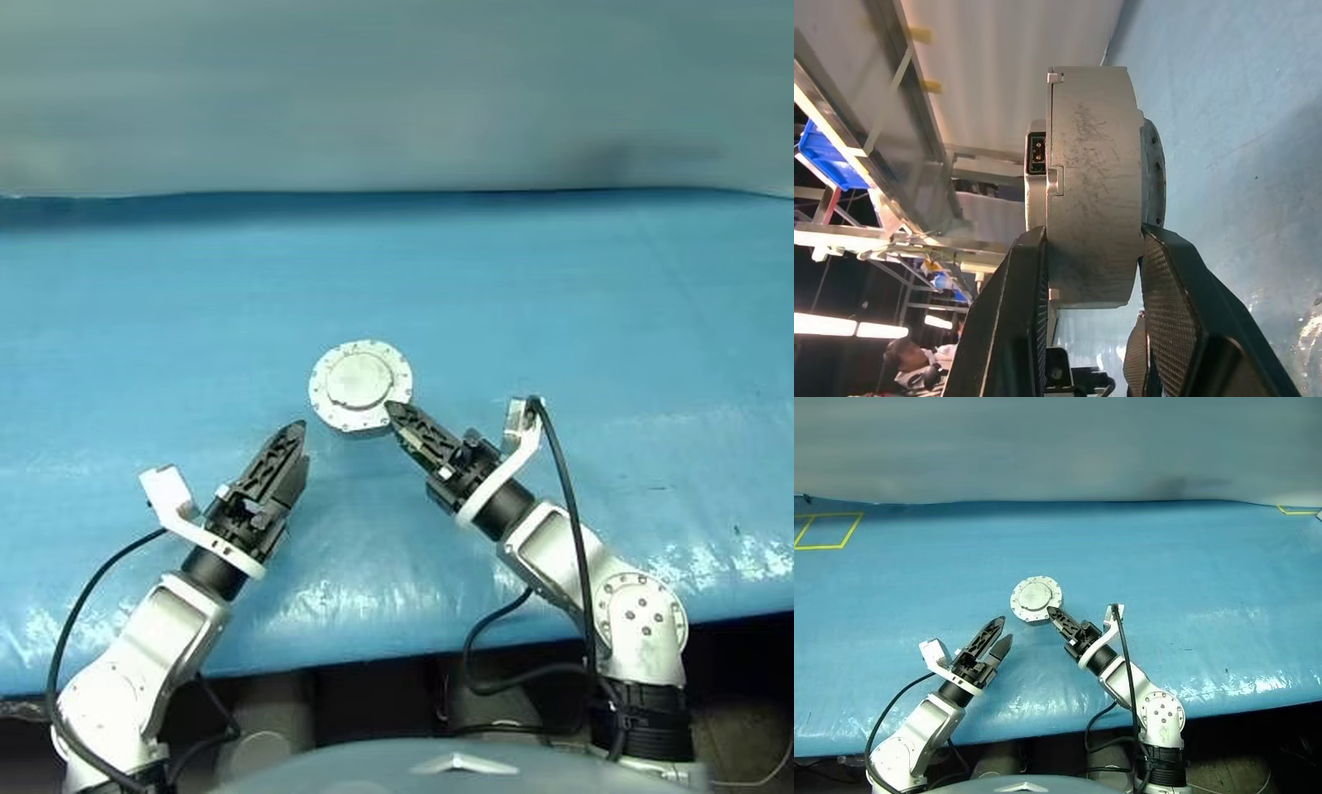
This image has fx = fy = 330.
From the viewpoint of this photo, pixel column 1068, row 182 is 9 centimeters away.
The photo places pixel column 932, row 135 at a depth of 98 centimeters.
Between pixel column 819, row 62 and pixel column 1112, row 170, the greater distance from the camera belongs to pixel column 819, row 62.
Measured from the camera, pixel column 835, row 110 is 46 centimeters away.
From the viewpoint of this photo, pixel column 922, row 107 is 87 centimeters away.
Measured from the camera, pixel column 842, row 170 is 67 centimeters away.
